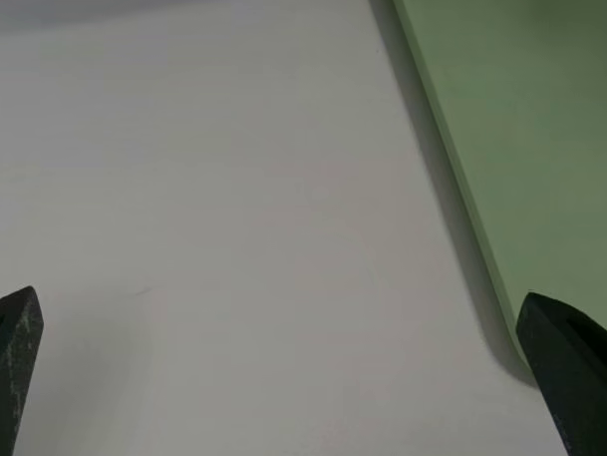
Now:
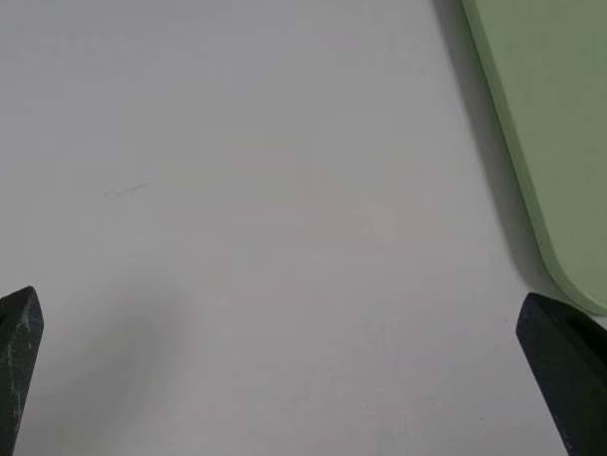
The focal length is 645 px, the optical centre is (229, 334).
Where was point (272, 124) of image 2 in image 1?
[268, 227]
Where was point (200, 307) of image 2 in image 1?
[207, 396]
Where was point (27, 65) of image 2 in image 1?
[50, 183]
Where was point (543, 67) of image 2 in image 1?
[511, 166]
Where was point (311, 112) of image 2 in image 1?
[302, 215]
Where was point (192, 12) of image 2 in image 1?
[195, 130]
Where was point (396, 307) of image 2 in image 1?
[383, 390]
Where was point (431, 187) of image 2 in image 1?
[412, 279]
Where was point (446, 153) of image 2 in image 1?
[425, 247]
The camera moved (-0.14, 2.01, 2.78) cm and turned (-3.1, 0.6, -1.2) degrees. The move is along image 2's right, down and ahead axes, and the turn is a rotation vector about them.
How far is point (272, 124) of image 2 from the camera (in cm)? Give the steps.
Same point in image 1: (268, 227)
Lens distortion: small
With the camera's turn undone = (268, 227) rotated by (3.1, -0.6, 1.2) degrees = (264, 192)
Shift in y = 192 - 124 = 68 px
Pixels from centre = 192 - 334 = -142 px
Depth = (focal length * move down - pixels from centre * move ahead) / shift = (645 * 2.01 - (-142) * 2.78) / 68 = (1296.45 - (-394.76)) / 68 = 1691.21 / 68 = 24.9 cm
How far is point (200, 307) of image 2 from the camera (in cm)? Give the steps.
Same point in image 1: (207, 396)
Lens distortion: small
With the camera's turn undone = (207, 396) rotated by (3.1, -0.6, 1.2) degrees = (199, 360)
Shift in y = 360 - 307 = 53 px
Pixels from centre = 360 - 334 = 26 px
Depth = (focal length * move down - pixels from centre * move ahead) / shift = (645 * 2.01 - 26 * 2.78) / 53 = (1296.45 - 72.28) / 53 = 1224.17 / 53 = 23.1 cm
